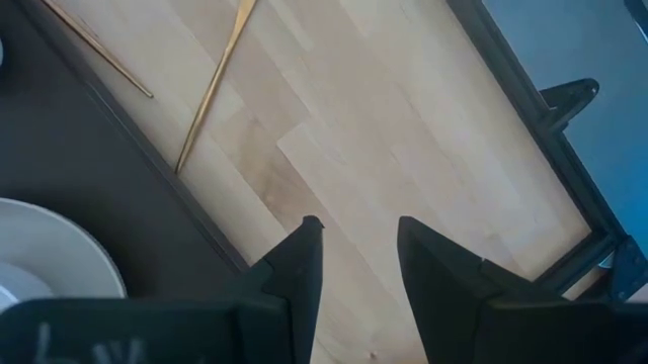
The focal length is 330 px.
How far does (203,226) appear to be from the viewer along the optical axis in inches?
12.78

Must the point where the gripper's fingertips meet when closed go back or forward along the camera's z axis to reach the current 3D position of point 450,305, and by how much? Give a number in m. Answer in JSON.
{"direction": "back", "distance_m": 0.038}

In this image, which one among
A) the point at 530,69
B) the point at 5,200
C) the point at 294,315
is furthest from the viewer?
the point at 530,69

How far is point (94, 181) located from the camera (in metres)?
0.310

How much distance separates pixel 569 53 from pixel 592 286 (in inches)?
10.55

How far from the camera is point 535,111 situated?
1.149ft

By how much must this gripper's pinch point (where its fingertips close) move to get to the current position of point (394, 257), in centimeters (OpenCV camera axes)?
(6.7, 6.4, 24.9)

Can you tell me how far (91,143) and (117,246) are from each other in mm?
102

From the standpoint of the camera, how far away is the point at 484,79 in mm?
359

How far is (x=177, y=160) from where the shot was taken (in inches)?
12.72

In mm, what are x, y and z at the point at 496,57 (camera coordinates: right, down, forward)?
(185, -134, 348)

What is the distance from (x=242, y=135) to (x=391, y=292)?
0.232 m

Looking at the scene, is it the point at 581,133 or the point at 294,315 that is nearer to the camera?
the point at 294,315

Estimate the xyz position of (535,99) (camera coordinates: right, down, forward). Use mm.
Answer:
(228, -89, 350)

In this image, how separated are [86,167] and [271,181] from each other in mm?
175

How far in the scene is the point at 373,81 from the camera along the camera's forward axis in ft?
1.129

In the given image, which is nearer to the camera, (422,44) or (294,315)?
(294,315)

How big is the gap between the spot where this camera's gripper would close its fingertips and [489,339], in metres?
0.056

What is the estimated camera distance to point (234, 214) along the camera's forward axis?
0.333 meters

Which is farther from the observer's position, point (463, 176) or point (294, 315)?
point (463, 176)

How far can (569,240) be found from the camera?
0.383 meters

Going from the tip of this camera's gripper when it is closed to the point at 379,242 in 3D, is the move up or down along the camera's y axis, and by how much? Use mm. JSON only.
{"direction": "down", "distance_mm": 47}

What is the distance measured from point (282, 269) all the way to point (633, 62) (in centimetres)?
49.5

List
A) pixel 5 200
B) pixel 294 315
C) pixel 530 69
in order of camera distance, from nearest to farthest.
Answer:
pixel 294 315 < pixel 5 200 < pixel 530 69

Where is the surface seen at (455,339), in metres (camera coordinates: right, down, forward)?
(0.028, 0.034, 0.070)

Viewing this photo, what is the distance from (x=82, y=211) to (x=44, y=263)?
0.057m

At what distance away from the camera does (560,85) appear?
0.359 metres
